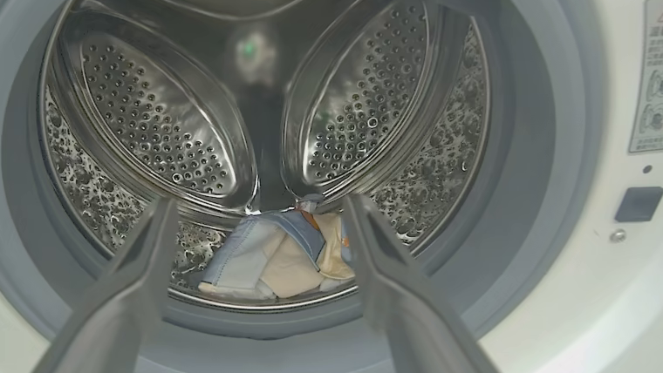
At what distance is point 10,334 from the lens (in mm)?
223

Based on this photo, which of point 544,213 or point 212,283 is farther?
point 212,283

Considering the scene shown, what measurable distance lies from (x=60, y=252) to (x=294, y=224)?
197 mm

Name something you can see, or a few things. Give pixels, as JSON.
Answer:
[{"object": "steel drum", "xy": [182, 115]}]

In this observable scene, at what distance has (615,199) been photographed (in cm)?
24.3

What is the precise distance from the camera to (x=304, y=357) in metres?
0.30

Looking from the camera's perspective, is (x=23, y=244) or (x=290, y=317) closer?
(x=23, y=244)

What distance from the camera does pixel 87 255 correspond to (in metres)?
0.25

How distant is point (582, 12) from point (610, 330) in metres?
0.20

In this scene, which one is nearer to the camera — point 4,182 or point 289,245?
point 4,182

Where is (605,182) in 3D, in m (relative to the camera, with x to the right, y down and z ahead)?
(0.134, -0.003, 0.237)

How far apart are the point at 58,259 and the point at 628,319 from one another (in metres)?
0.33

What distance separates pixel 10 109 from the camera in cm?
15.3

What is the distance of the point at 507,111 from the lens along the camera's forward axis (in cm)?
24.9

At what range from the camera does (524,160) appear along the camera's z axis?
0.799ft

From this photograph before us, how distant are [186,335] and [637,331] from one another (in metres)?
0.27

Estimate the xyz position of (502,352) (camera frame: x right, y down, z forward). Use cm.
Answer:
(10.3, 10.2, 30.2)

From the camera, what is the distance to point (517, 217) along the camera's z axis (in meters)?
0.25
